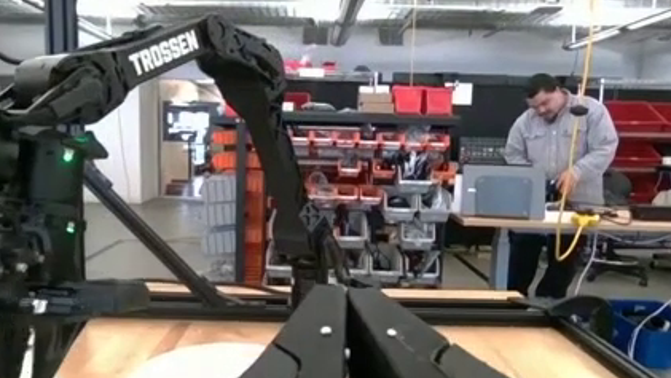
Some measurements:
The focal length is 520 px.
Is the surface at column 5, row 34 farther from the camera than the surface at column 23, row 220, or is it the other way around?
The surface at column 5, row 34.
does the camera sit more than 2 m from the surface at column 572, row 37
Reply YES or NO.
YES.
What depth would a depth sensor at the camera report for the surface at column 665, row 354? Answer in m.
Roughly 2.47 m.
